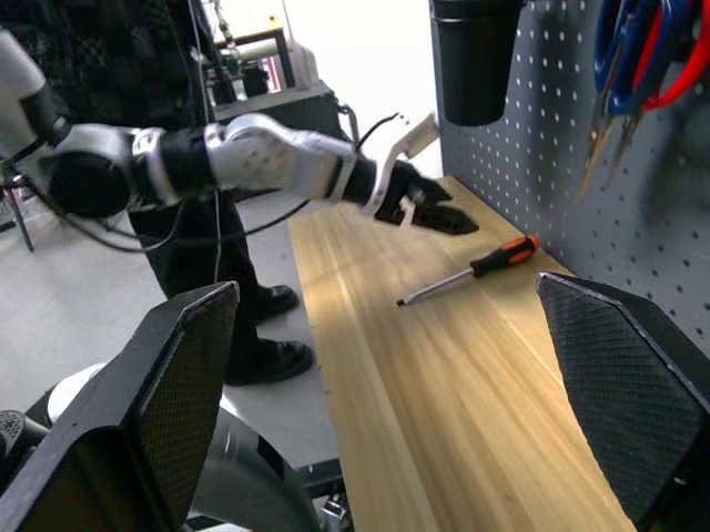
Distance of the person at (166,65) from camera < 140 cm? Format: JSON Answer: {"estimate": true}
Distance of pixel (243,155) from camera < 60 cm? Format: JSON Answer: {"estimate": true}
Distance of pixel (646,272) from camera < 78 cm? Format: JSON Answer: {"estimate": true}
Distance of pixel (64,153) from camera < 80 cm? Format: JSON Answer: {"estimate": true}
